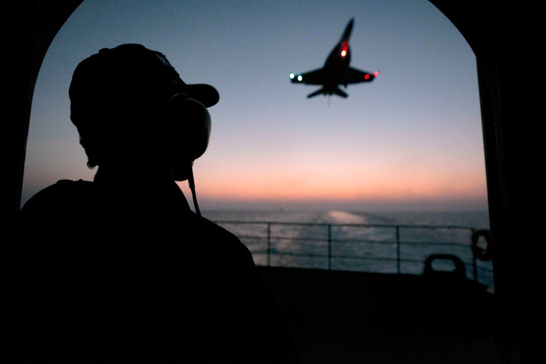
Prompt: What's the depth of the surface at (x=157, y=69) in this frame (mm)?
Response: 540mm.

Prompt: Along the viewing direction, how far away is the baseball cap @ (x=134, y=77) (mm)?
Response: 519mm.

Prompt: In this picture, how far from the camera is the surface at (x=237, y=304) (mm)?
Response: 403mm.

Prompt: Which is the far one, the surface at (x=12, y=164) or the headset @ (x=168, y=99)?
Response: The surface at (x=12, y=164).

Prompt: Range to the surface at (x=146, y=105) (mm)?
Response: 520mm.

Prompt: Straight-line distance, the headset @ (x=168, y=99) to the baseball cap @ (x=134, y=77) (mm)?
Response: 66mm.

